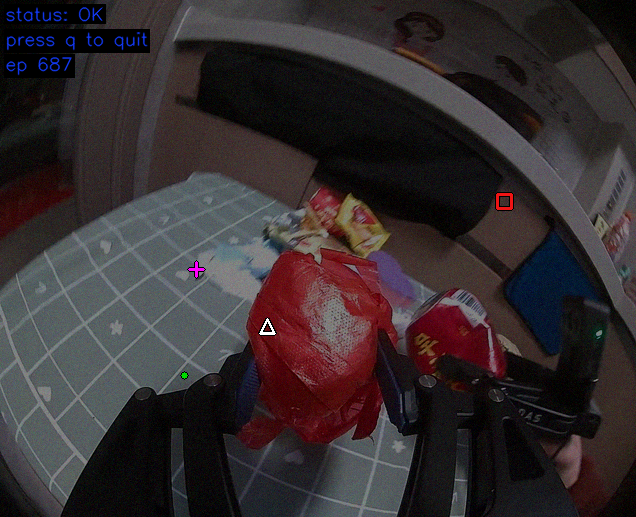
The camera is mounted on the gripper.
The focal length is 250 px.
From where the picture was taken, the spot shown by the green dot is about 16.1 centimeters away.
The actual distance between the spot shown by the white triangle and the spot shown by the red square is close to 44.8 centimeters.
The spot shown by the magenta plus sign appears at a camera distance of 25.1 centimeters.
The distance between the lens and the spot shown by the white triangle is 9.5 centimeters.
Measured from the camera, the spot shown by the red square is 33.2 centimeters away.
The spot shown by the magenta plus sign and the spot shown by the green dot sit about 12.7 centimeters from each other.
